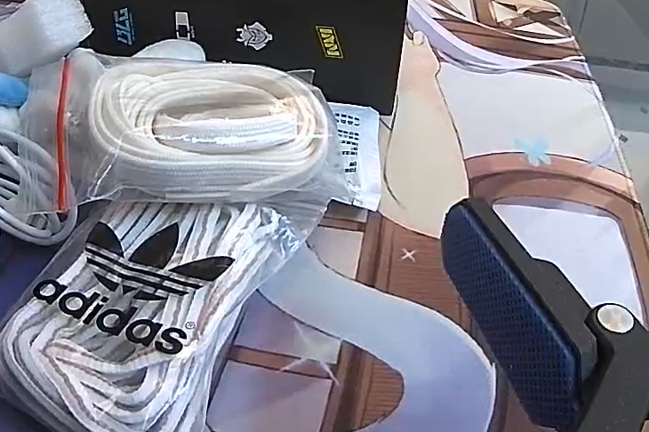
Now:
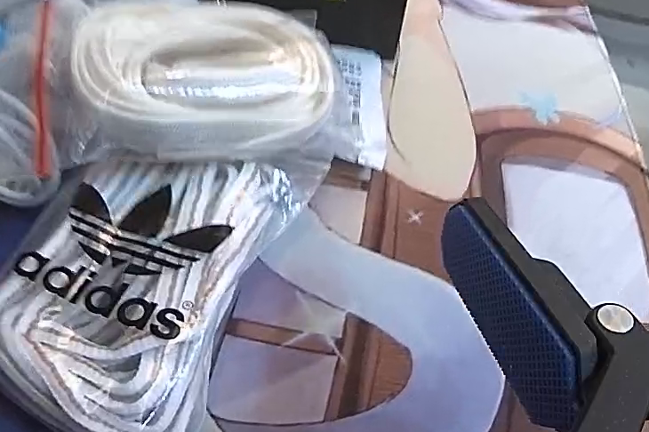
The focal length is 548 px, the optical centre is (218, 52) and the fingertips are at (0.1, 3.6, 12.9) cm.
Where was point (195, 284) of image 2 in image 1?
[198, 308]
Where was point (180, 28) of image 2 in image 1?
[187, 84]
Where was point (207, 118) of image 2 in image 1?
[211, 163]
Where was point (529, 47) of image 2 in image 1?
[523, 96]
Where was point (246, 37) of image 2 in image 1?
[248, 92]
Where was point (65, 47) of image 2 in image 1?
[83, 101]
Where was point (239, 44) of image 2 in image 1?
[241, 98]
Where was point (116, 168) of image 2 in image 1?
[130, 209]
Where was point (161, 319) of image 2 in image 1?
[165, 337]
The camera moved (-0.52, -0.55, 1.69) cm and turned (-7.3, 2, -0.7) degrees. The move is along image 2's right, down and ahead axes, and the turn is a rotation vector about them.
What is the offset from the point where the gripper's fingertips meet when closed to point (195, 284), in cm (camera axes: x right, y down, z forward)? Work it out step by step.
In image 1: (198, 308)
Lens distortion: too large to triangulate
Depth by eye ≈ 12.2 cm
Right of the camera ≈ -0.6 cm
Down from the camera ≈ 5.5 cm
From the fingertips = (right, down, depth) - fingertips = (-0.6, 5.5, 12.2) - (0.1, 3.6, 12.9) = (-0.7, 1.9, -0.7) cm
Between the fingers? maybe
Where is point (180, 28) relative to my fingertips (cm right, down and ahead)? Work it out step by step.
In image 1: (187, 84)
Lens distortion: small
Without the rotation = (187, 84) rotated by (7.3, -2, 0.7) degrees = (168, 14)
Disparity in y = 14 - 28 = -14 px
Pixels from centre = 14 - 52 = -38 px
Depth = (focal length * move down - pixels from centre * move ahead) / disparity = (548 * (-0.55) - (-38) * 1.69) / (-14) = (-301.4 - (-64.22)) / (-14) = -237.18 / (-14) = 16.9 cm
Right of the camera = (x - centre x) * depth / focal length = (180 - 218) * 16.9 / 548 = -1.2 cm
Down from the camera = (y - centre y) * depth / focal length = (28 - 52) * 16.9 / 548 = -0.7 cm
From the fingertips = (right, down, depth) - fingertips = (-1.2, -0.7, 16.9) - (0.1, 3.6, 12.9) = (-1.3, -4.3, 4.0) cm
Between the fingers? no
